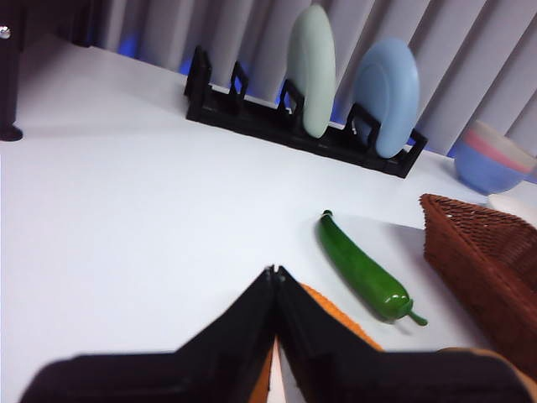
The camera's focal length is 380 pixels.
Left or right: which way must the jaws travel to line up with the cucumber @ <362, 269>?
It's right for the cucumber @ <362, 269>.
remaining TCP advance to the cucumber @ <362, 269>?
18.7 centimetres.
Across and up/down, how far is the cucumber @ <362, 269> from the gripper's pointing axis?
It's 8.0 centimetres right and 10.6 centimetres down.
